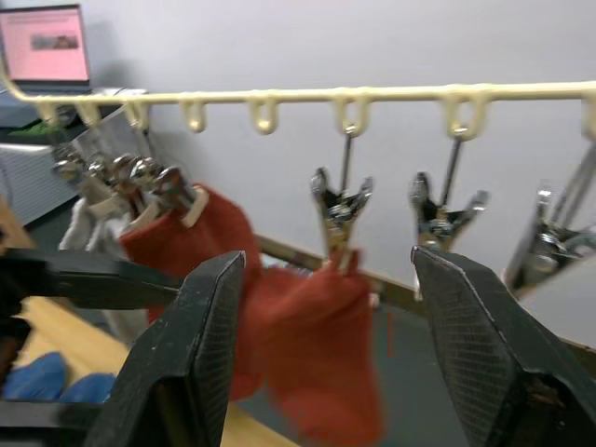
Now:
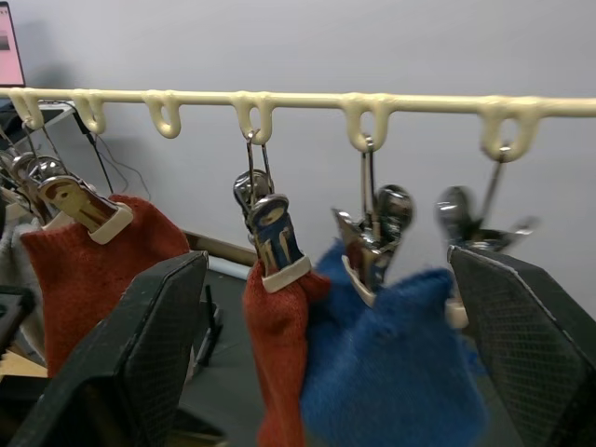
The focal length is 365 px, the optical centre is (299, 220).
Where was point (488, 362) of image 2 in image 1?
on the gripper
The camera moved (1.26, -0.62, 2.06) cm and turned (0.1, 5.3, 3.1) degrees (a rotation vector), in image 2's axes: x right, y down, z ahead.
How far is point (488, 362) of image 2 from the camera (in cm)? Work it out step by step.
Match in image 1: it moves with the camera, so can't triangulate
Depth by eye ≈ 8.2 cm
